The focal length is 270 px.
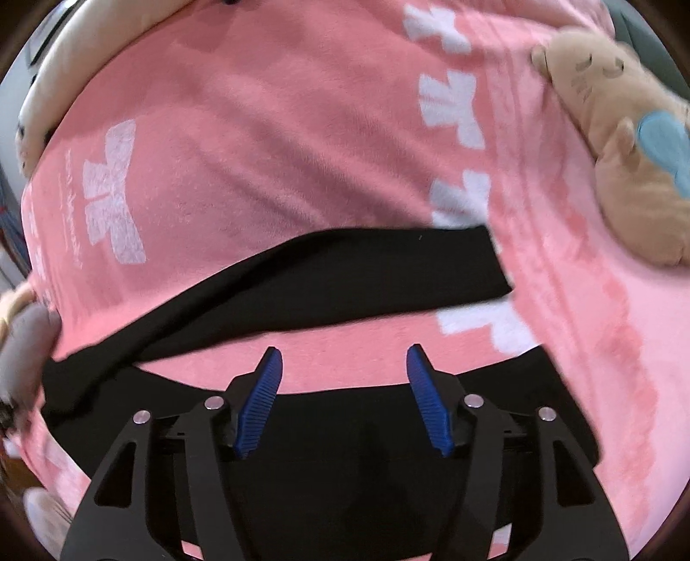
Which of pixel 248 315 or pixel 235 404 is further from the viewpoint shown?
pixel 248 315

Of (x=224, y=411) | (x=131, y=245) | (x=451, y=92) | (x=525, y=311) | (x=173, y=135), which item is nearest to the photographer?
(x=224, y=411)

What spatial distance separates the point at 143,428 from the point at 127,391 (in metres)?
0.32

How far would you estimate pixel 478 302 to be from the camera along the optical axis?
23.4 cm

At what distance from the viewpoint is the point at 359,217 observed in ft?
1.09

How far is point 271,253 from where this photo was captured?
330 millimetres

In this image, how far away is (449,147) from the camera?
0.28m

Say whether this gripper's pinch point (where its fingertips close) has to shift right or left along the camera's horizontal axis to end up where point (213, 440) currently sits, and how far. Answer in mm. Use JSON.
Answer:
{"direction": "left", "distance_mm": 36}

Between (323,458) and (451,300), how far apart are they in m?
0.18

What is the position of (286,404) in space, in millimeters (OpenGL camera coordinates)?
(-46, -100, -199)

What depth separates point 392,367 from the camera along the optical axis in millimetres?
210

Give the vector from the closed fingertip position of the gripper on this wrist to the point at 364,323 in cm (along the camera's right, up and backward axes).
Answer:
(2.0, -0.3, -11.9)

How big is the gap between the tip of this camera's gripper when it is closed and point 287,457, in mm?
109

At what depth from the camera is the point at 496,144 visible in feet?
0.90

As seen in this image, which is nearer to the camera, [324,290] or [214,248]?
[324,290]

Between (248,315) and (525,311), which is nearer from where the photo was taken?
(525,311)

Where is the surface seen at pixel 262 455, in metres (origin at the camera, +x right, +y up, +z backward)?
(-0.062, -0.134, -0.168)

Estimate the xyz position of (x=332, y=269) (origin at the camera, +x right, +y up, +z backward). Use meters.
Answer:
(-0.012, 0.014, -0.299)

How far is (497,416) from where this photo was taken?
0.06 m

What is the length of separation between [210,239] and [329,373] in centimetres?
27.5

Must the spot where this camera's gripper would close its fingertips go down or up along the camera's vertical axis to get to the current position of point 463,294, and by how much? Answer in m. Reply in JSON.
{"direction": "up", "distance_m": 0.024}

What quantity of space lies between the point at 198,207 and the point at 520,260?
44.1cm

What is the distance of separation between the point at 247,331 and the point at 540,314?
0.992 ft

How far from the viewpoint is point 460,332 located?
0.708 feet

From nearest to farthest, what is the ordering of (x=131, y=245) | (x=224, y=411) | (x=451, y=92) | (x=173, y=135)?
(x=224, y=411)
(x=451, y=92)
(x=173, y=135)
(x=131, y=245)

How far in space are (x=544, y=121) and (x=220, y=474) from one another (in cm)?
44.6

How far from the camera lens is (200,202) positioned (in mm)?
339
